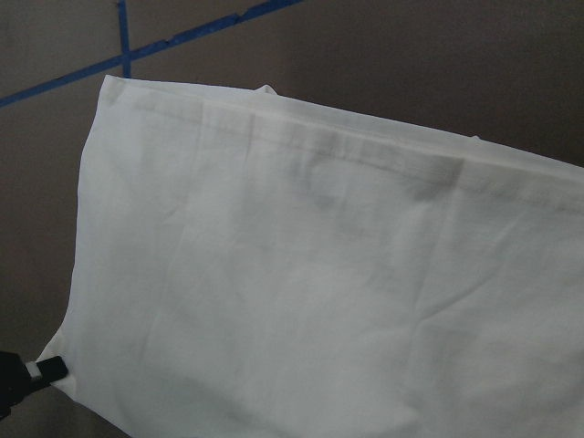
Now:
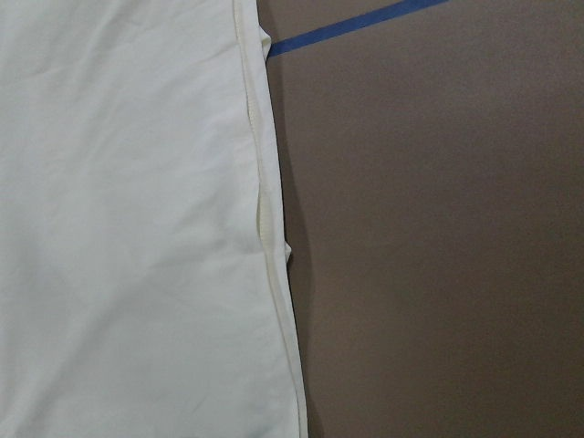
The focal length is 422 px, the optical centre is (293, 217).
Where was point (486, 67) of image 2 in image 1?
[475, 15]
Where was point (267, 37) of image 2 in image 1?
out of view
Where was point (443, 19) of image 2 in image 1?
out of view
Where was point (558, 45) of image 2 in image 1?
out of view
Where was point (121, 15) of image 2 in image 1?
out of view
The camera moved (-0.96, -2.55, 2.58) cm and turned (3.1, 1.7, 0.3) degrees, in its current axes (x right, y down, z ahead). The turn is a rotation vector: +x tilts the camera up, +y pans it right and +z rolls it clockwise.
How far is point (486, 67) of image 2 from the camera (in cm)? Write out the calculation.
Match in image 1: (475, 15)
Lens distortion: small
Corrected for the turn = (475, 15) rotated by (-3.1, -1.7, -0.3) degrees = (455, 44)
Disparity in x = 455 - 486 = -31 px
Pixels from centre = 455 - 293 = 162 px
Depth = (focal length · move right - pixels from centre · move ahead) / disparity = (422 · (-0.96) - 162 · 2.58) / (-31) = (-405.12 - 417.96) / (-31) = -823.08 / (-31) = 26.6 cm
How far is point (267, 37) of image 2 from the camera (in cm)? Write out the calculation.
Match in image 1: out of view, so can't triangulate
Estimated depth ≈ 32.8 cm
